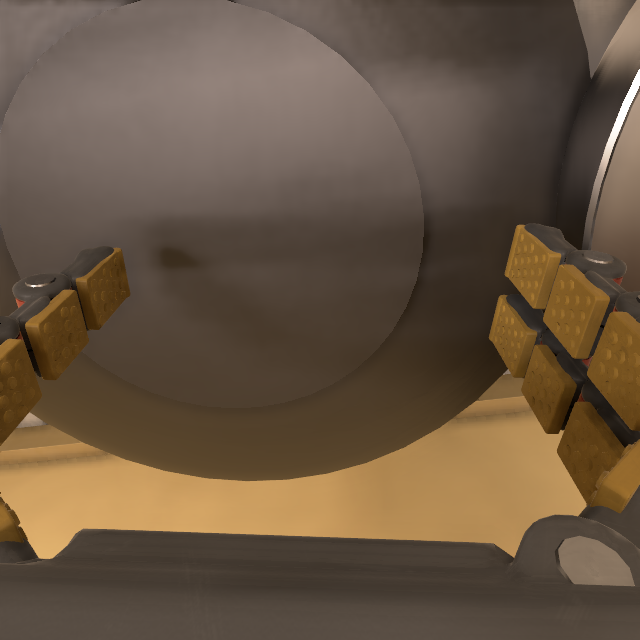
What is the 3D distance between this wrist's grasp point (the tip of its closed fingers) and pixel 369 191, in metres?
0.039

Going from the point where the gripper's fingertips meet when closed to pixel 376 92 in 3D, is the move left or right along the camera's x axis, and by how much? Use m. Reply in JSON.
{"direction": "right", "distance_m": 0.021}

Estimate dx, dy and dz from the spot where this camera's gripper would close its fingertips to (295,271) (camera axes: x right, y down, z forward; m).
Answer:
(-0.008, -0.004, 0.024)

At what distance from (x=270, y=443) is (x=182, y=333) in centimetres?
8.0

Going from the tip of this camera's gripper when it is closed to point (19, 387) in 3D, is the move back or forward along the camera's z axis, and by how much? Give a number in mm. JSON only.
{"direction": "back", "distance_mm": 55}

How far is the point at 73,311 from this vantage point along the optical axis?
13.4 centimetres

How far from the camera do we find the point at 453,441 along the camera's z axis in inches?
43.61

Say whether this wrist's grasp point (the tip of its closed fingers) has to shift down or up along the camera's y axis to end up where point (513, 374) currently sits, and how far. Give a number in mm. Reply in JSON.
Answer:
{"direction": "down", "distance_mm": 33}

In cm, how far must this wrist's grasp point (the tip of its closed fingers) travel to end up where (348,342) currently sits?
5.0

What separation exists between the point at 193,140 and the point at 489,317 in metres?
0.141

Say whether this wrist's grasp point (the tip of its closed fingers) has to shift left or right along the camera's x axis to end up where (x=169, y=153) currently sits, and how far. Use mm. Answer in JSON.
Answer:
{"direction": "left", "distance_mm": 52}

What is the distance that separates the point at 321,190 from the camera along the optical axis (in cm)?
17.5

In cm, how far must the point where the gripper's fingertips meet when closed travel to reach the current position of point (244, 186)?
4.3

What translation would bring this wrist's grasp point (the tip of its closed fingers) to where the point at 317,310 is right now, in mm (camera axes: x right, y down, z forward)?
(1, 11, 33)

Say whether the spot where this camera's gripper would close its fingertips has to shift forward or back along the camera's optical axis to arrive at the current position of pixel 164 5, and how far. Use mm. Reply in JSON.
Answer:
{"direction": "back", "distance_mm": 21}

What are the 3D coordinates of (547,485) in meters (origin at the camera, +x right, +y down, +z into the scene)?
(0.464, 0.338, 0.969)

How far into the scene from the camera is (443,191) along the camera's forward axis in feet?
0.589

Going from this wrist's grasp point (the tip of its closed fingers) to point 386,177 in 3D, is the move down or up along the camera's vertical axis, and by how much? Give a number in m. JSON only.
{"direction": "up", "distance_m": 0.037}

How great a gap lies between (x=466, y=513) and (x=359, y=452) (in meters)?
0.802

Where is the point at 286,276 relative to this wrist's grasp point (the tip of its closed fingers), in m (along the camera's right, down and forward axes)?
(-0.011, -0.002, 0.025)
